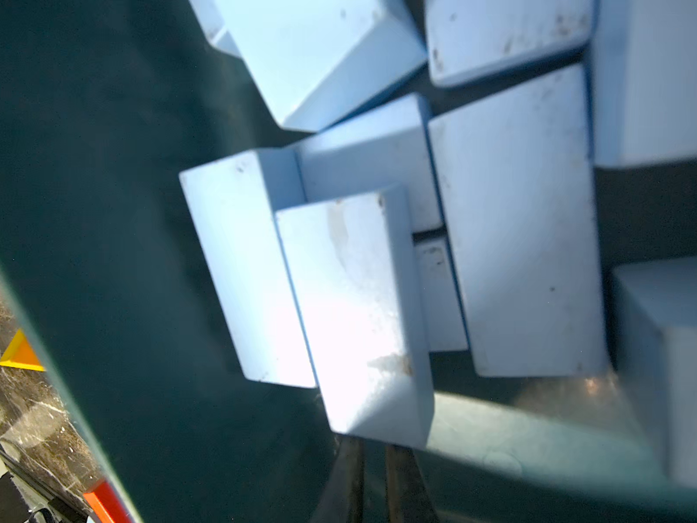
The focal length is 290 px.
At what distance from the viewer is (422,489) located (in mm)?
64

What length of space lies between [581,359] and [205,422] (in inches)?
3.97

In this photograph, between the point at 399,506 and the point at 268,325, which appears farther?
the point at 268,325

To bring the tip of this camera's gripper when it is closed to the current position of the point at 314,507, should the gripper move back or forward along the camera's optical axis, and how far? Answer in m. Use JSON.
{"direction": "forward", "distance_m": 0.022}

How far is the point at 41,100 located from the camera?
0.069 metres

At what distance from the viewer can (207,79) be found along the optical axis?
0.315ft

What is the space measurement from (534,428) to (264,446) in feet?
0.295

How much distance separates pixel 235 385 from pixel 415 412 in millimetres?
59

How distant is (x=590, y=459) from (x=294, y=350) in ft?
0.310

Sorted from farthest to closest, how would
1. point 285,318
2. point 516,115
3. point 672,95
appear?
point 285,318, point 516,115, point 672,95

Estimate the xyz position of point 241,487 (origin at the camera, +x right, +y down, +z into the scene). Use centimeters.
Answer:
(-3.4, 6.8, 9.5)

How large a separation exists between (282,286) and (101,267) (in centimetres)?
4.2

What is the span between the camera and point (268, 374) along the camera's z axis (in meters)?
0.090

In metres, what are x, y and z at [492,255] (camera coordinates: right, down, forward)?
(0.033, -0.001, 0.065)

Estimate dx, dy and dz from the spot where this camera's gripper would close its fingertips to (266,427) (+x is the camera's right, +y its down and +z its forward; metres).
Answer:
(-0.036, 0.001, 0.011)

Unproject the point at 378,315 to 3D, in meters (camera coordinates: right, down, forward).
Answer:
(0.007, 0.012, 0.067)

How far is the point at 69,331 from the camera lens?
69 millimetres

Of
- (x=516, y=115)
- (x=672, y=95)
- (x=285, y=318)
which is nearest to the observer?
(x=672, y=95)

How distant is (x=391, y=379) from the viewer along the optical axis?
70mm

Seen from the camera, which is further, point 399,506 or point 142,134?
point 142,134

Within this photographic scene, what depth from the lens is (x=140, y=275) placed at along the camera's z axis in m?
0.080

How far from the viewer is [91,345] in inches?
2.80

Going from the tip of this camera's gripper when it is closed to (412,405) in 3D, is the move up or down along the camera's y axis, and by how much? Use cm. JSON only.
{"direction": "up", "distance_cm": 2.0}

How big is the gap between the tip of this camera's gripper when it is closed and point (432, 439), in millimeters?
30

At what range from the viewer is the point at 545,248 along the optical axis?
0.060m

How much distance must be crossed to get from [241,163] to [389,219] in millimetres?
38

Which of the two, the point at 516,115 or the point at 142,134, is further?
the point at 142,134
